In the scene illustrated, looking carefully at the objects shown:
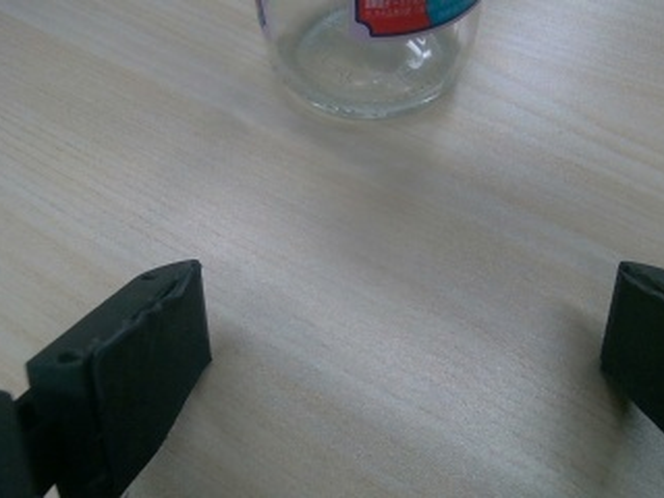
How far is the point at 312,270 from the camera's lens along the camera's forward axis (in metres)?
0.118

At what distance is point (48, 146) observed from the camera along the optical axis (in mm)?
142

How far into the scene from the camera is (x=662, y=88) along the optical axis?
5.45 inches

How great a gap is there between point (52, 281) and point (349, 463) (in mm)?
88

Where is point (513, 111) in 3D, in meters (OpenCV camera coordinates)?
(0.057, -0.043, 0.138)

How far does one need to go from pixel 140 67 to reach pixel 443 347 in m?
0.133

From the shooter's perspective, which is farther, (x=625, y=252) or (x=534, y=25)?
(x=534, y=25)

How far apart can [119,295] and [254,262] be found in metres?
0.046

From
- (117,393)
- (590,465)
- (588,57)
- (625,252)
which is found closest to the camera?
(117,393)

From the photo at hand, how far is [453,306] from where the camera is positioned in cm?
11.1

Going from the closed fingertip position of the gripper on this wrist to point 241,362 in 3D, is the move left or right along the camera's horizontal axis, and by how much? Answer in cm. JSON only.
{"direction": "left", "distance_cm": 3.8}

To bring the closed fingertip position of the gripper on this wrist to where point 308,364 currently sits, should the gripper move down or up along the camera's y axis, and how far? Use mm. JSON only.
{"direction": "down", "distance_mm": 21}

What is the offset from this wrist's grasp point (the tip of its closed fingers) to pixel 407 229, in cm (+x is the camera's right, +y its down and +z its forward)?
(0.4, -1.2, 1.0)

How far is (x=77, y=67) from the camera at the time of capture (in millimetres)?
156

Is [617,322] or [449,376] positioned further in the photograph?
[449,376]

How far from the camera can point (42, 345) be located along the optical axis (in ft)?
0.372

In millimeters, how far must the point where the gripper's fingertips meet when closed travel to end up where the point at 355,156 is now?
41

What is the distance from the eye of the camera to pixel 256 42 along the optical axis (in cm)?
15.8

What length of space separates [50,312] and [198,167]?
54 mm

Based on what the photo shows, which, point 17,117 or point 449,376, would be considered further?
point 17,117

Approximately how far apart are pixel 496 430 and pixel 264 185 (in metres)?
0.087

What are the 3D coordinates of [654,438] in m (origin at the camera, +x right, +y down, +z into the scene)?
(0.071, 0.042, 0.094)

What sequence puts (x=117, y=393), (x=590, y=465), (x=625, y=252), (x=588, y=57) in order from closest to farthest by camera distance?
(x=117, y=393) → (x=590, y=465) → (x=625, y=252) → (x=588, y=57)

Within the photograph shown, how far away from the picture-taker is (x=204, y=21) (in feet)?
0.537

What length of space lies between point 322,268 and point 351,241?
0.011 m

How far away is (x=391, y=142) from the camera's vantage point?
0.135 meters

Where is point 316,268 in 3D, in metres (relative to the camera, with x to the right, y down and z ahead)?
(-0.004, 0.005, 0.118)
